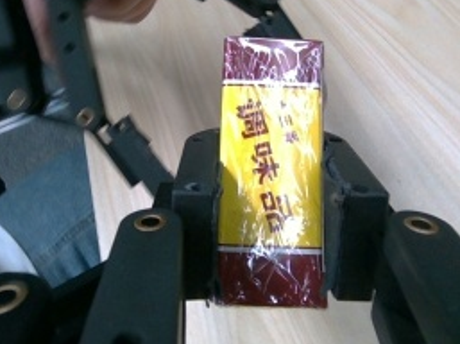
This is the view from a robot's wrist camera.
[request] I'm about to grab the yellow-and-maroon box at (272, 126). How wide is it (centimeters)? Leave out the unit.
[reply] 2.2
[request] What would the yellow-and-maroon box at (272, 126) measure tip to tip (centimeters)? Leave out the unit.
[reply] 6.0
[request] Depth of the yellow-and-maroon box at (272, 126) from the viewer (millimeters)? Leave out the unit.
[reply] 91
